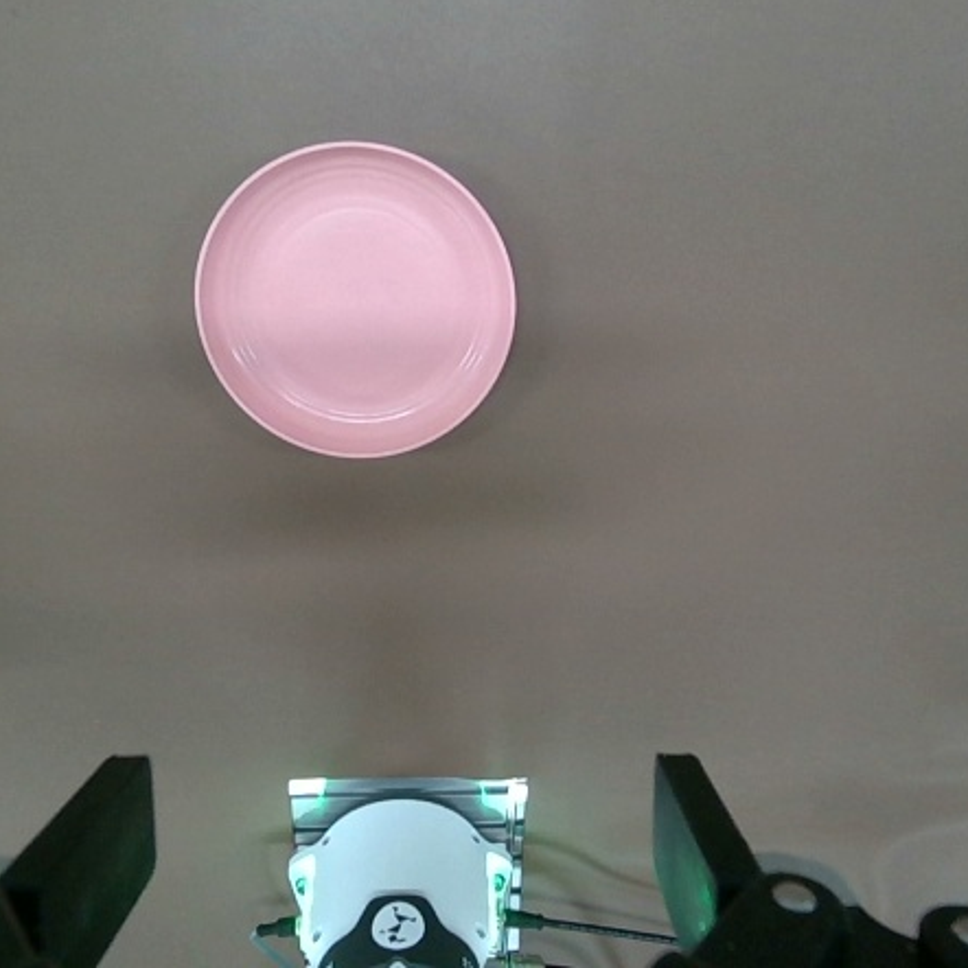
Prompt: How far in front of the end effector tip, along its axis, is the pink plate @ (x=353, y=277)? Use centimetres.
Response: Roughly 39.3 centimeters.

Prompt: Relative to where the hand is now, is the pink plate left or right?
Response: Easy: left.

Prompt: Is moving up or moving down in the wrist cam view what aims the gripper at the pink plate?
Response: Up, in its own frame.

